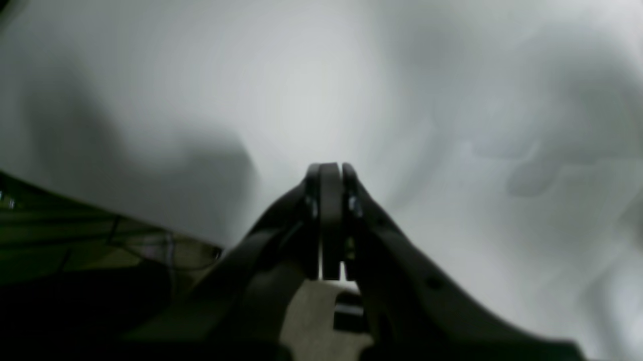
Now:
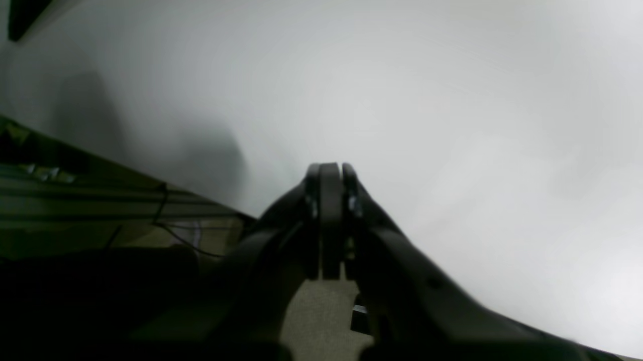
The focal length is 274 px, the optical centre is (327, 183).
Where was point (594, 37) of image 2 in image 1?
[524, 22]
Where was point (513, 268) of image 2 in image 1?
[458, 269]
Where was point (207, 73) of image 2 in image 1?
[132, 81]
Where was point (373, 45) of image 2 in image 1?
[303, 42]
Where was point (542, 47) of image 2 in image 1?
[474, 35]
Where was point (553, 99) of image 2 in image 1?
[487, 89]
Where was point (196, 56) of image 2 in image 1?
[120, 64]
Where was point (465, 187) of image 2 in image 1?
[405, 187]
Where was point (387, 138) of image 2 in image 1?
[323, 141]
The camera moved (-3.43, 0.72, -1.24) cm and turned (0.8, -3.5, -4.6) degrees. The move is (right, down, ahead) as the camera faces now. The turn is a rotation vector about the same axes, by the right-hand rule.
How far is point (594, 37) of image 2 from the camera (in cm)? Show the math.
Same point in image 1: (524, 22)
Lens distortion: too large to triangulate
Estimated depth: about 18.1 cm
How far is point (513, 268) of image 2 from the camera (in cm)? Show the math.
Same point in image 1: (458, 269)
Lens distortion: small
With the camera's turn undone = (458, 269) rotated by (-0.8, 3.5, 4.6) degrees = (472, 287)
Shift in x = 472 - 513 = -41 px
Pixels from centre = 472 - 327 = 145 px
Depth = (focal length * move right - pixels from centre * move ahead) / shift = (274 * (-3.43) - 145 * (-1.24)) / (-41) = (-939.82 - (-179.8)) / (-41) = -760.02 / (-41) = 18.5 cm
